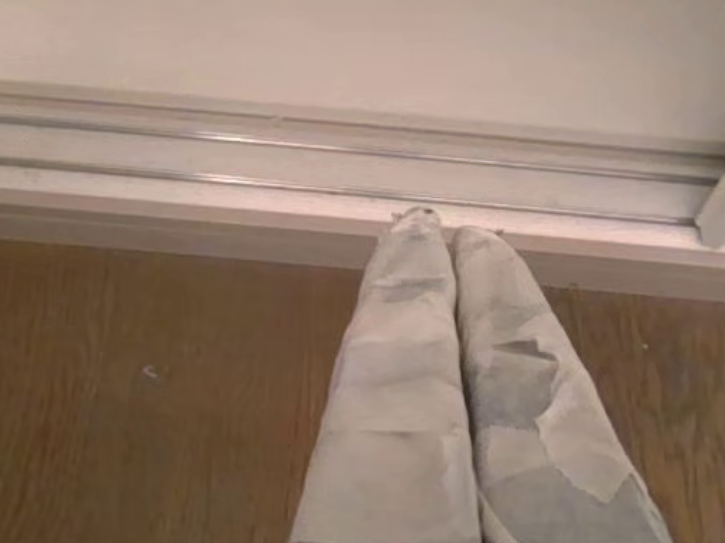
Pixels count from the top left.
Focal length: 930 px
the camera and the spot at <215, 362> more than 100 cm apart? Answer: Nope.
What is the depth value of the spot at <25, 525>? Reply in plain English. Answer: 69.4 cm from the camera.
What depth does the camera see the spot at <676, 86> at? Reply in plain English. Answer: The camera is 80.6 cm from the spot at <676, 86>.
